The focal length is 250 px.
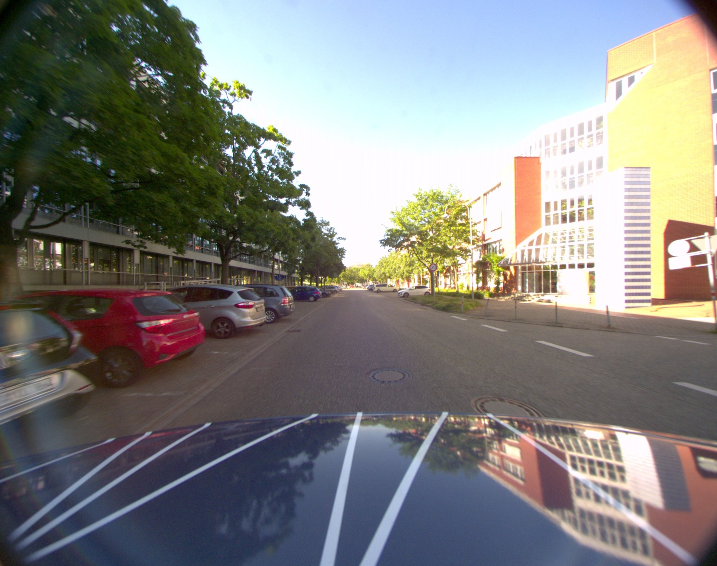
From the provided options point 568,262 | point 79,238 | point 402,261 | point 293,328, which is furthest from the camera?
point 402,261

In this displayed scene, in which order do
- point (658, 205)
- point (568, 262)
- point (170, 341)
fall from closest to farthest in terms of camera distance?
point (170, 341)
point (658, 205)
point (568, 262)

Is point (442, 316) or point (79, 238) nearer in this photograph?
point (442, 316)

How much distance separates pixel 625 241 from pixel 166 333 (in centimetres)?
2212

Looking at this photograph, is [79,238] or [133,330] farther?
[79,238]

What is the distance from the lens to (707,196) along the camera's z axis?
53.2ft

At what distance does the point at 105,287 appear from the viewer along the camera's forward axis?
1786 cm

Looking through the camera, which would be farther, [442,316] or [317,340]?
[442,316]

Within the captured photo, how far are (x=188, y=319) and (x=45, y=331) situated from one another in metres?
2.22

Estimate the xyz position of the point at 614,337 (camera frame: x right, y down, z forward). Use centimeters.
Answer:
(847, 181, 827)

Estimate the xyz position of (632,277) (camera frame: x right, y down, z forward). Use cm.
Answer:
(1632, -31, 1491)

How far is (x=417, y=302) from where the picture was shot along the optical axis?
71.5 ft

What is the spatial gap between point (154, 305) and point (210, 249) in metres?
33.6

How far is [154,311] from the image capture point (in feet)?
15.7

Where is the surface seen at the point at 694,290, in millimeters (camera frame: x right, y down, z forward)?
(22202, 507, 16505)

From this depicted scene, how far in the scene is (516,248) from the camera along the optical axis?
26921 mm

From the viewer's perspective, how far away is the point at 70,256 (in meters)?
16.8

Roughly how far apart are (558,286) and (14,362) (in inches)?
1220

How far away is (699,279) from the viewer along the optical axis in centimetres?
1636

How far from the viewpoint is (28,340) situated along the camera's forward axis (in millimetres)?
2736

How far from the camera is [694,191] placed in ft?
54.3

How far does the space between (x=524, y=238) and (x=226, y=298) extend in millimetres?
29455

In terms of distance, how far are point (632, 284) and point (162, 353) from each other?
2229cm
